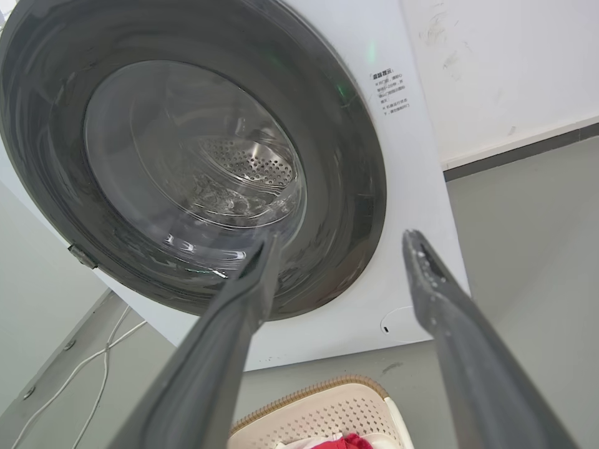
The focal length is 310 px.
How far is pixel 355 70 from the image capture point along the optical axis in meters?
0.325

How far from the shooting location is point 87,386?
3.459ft

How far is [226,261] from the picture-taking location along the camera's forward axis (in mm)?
524

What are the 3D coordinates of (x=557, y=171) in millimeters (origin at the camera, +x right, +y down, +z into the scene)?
(733, -153, 791)

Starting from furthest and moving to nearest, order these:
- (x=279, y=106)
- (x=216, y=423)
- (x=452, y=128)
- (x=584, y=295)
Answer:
(x=452, y=128) > (x=584, y=295) > (x=279, y=106) > (x=216, y=423)

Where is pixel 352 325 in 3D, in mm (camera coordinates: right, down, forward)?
(100, 195, 587)

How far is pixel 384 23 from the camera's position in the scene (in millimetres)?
296

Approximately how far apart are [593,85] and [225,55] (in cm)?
101.8

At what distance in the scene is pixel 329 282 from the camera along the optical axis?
0.452 m

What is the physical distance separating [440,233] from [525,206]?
512 millimetres

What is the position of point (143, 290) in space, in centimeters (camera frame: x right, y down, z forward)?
(-26.2, 11.2, 55.4)

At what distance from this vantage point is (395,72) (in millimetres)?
318

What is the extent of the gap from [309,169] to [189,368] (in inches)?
12.48

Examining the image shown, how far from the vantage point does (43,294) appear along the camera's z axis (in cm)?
119.5

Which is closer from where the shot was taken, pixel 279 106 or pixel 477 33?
pixel 279 106

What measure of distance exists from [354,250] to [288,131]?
0.172m

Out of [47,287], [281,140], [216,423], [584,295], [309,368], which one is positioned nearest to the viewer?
[216,423]

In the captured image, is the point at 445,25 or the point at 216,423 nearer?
the point at 216,423

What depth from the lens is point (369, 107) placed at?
343mm

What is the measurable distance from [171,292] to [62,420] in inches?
31.61

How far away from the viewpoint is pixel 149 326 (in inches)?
46.03

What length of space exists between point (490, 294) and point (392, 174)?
1.387 feet

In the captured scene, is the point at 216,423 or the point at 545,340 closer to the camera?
the point at 216,423
